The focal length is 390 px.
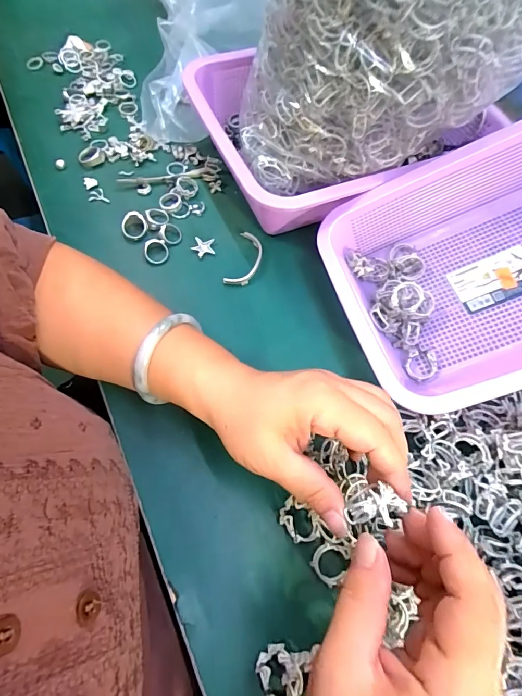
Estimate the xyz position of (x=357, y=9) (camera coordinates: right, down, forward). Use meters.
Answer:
(0.064, -0.226, 0.247)

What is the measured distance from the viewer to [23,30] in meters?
0.487

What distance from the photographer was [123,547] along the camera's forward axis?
0.244m

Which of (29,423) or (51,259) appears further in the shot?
(51,259)

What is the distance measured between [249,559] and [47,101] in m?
0.521

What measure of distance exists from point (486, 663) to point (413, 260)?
29.6cm

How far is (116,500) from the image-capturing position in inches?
9.83

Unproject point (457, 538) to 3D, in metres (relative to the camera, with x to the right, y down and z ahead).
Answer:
(0.086, 0.083, 0.188)

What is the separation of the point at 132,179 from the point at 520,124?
1.187ft

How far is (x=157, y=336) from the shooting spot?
0.858ft

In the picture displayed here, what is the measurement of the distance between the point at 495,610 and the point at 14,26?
0.779 m

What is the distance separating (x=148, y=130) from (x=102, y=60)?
0.138m

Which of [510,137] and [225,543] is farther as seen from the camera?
[510,137]

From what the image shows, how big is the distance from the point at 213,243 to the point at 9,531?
28.9 centimetres

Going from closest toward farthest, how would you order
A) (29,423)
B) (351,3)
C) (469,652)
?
1. (469,652)
2. (29,423)
3. (351,3)

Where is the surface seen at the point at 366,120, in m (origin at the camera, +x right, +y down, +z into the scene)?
(0.080, -0.175, 0.291)

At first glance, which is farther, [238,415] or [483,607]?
[238,415]

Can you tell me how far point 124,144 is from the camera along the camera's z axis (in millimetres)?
416

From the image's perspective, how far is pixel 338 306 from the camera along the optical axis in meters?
0.383

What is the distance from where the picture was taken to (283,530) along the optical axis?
30.0 cm

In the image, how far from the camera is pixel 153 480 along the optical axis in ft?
1.002

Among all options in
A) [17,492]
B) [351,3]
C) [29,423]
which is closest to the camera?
[17,492]

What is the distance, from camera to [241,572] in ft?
0.941
